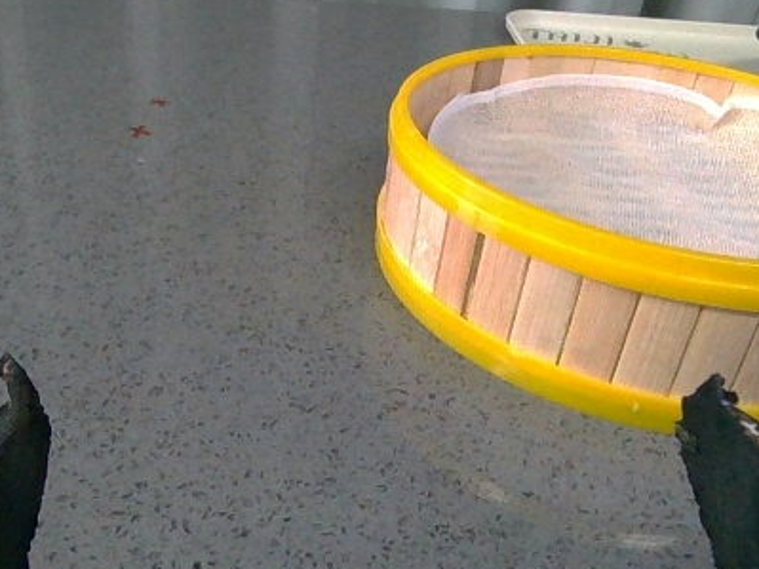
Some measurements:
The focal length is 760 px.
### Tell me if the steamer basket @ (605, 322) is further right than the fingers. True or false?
true

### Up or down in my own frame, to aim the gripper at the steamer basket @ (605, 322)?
down

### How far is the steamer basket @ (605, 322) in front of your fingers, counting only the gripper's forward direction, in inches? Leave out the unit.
5

